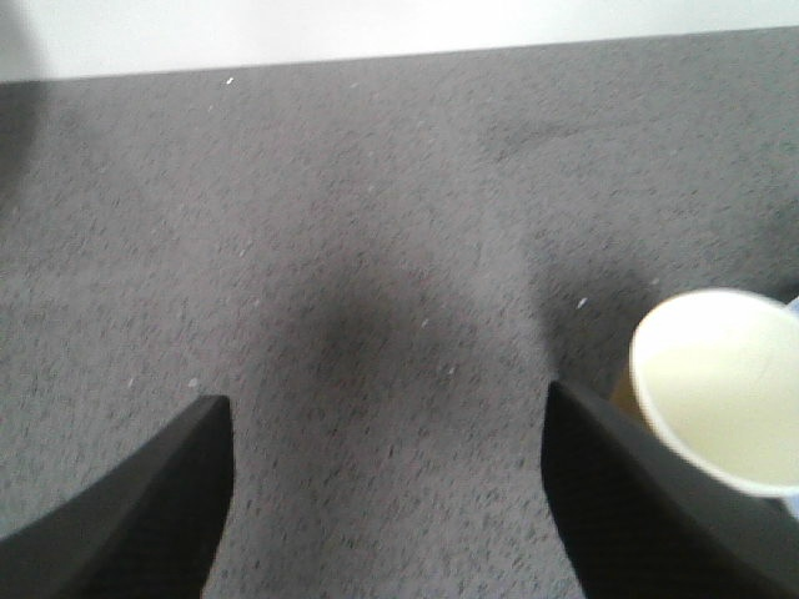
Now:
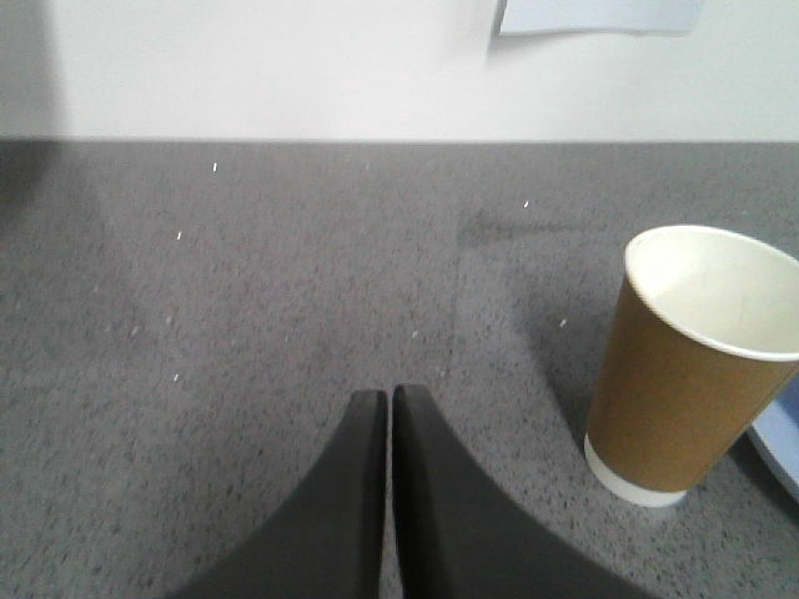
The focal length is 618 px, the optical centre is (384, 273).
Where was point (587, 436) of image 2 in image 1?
hidden
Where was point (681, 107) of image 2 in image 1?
out of view
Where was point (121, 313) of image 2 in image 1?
[130, 314]
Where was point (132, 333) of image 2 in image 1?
[142, 339]
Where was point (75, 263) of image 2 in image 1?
[79, 252]
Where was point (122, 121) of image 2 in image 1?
[104, 56]
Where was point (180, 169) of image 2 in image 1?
[172, 113]
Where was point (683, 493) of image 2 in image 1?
hidden
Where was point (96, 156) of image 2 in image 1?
[84, 102]
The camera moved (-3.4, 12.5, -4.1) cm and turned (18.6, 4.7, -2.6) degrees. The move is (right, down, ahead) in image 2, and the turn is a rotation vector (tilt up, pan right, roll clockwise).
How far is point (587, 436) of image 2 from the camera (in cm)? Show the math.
Match in image 1: hidden, so can't triangulate
Estimated depth ~ 34.8 cm
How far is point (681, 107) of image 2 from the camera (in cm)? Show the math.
Match in image 1: out of view, so can't triangulate
Estimated depth ~ 63.4 cm
